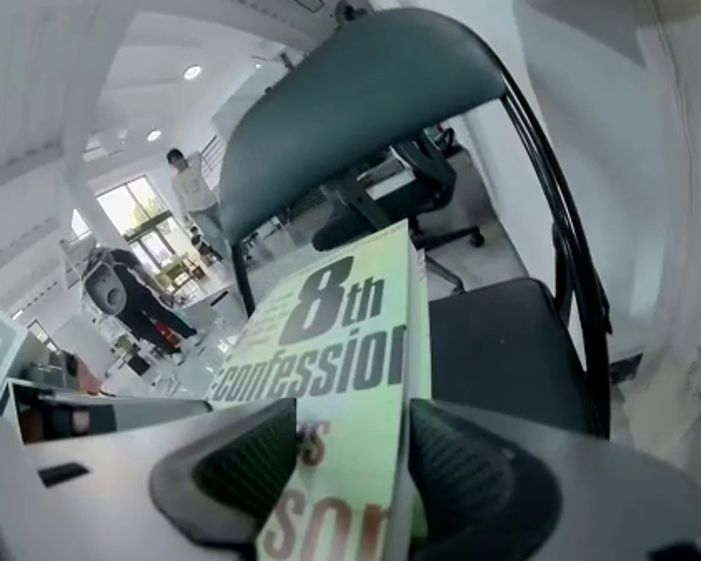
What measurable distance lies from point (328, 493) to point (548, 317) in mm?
272

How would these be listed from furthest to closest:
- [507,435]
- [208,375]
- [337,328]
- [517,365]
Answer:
[208,375]
[517,365]
[337,328]
[507,435]

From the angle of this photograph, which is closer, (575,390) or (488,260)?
(575,390)

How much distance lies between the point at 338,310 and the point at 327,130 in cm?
22.1

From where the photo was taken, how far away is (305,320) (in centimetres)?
15.0

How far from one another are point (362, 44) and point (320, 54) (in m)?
0.057

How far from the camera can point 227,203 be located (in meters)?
0.354

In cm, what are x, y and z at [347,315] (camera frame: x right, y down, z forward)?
(-0.2, 1.9, 13.5)

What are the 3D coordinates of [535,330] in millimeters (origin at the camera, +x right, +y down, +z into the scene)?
(197, 54, 230)

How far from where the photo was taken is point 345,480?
8.3cm

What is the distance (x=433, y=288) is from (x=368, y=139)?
791mm

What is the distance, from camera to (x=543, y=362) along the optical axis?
20.1cm

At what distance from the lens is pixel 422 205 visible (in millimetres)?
798

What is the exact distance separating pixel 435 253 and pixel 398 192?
0.502 metres

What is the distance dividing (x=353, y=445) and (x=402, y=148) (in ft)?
2.592

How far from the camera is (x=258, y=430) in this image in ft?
0.242

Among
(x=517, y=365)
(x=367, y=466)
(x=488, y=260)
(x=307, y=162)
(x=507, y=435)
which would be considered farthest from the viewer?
(x=488, y=260)

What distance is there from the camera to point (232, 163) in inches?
13.08

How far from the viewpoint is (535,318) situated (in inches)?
9.41

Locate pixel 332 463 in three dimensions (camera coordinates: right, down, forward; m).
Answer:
(-0.008, 0.076, 0.091)

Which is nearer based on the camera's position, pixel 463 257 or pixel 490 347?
pixel 490 347

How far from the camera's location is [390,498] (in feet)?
0.234

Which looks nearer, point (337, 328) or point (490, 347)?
point (337, 328)
